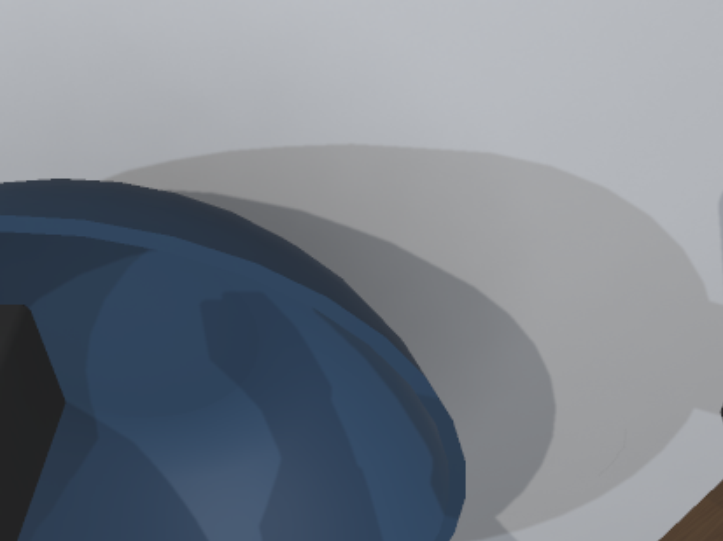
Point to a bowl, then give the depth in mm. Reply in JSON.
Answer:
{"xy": [168, 417], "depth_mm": 212}

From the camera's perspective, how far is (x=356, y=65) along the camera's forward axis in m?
0.151

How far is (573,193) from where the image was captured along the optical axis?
0.172 m

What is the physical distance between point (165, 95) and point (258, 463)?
98 millimetres

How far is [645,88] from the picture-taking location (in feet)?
0.511

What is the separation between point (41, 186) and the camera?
0.422 feet

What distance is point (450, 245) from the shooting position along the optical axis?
0.181 meters

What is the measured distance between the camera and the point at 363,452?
0.635 ft

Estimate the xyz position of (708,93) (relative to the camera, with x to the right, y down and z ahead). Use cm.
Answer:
(6.3, -3.2, 15.7)

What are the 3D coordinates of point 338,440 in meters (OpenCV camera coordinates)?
(-0.005, 0.038, 0.199)

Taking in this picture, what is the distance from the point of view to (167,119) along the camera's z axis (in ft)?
0.518

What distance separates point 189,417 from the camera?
0.212 metres

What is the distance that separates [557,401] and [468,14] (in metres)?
0.110
